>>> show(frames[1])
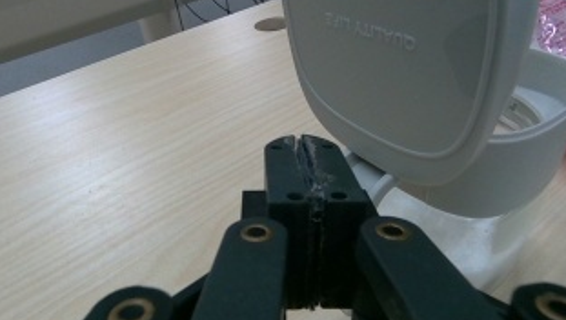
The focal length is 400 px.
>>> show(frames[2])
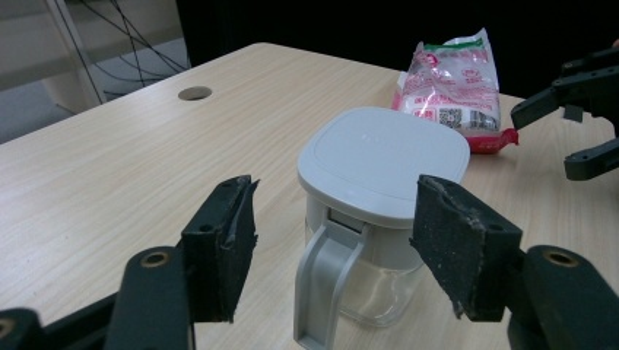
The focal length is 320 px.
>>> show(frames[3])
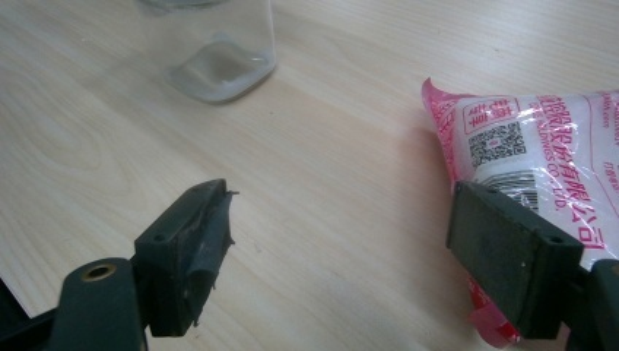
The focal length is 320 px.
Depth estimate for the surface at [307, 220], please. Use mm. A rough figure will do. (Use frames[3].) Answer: Close to 166 mm.
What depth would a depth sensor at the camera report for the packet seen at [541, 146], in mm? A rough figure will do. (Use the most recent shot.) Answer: Estimated at 122 mm.
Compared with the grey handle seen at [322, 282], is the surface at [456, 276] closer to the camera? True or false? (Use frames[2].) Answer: True
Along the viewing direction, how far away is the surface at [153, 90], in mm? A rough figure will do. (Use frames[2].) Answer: Somewhere near 485 mm.
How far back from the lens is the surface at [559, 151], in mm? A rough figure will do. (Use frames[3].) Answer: It's about 120 mm away.
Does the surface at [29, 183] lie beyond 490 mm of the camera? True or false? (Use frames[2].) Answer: False
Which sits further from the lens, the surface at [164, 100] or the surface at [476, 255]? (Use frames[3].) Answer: The surface at [164, 100].
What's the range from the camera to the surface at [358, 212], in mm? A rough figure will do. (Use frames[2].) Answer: About 131 mm.
